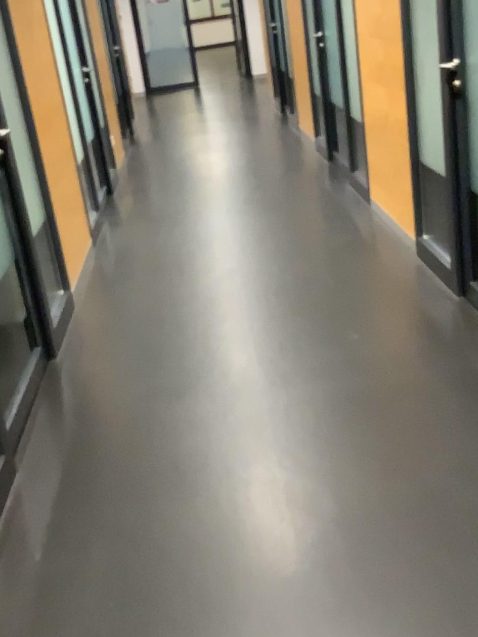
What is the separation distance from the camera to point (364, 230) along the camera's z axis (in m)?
4.71

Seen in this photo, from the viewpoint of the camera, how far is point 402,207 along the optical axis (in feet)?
14.6

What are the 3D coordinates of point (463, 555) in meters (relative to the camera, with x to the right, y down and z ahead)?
(0.56, 0.59, 2.10)

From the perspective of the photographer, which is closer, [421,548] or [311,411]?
[421,548]

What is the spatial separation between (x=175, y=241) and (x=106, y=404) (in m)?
1.96

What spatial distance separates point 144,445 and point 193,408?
281 mm

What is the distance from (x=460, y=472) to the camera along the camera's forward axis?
7.98ft

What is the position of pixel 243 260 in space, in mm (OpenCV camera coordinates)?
(25, -321, 4473)

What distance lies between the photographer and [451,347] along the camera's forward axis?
320cm

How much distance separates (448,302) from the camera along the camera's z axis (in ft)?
11.9

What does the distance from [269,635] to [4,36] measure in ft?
8.77

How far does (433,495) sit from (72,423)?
1.35 m

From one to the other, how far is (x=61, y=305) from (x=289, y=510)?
2115mm

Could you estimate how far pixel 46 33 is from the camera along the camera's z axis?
13.3 ft

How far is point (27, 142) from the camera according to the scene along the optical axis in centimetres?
359

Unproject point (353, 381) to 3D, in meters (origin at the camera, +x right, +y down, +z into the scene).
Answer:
(0.42, 0.23, 3.04)

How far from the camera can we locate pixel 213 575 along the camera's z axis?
2.16 m

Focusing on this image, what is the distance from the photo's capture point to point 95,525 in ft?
7.92

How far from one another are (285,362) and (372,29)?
220 cm
